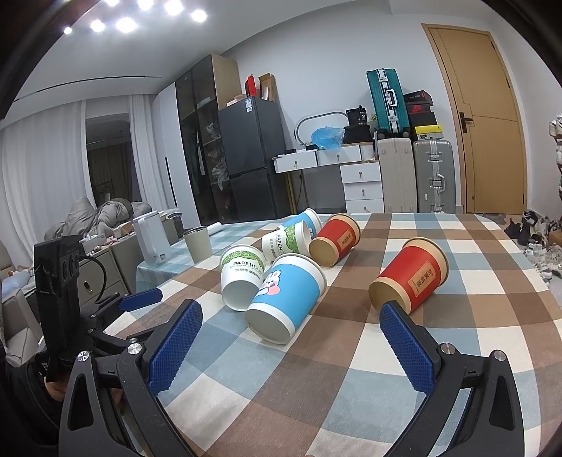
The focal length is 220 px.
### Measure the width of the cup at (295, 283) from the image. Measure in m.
Something like 0.056 m.

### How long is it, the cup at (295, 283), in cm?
10.3 cm end to end.

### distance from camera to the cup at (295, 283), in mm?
219 mm or so.

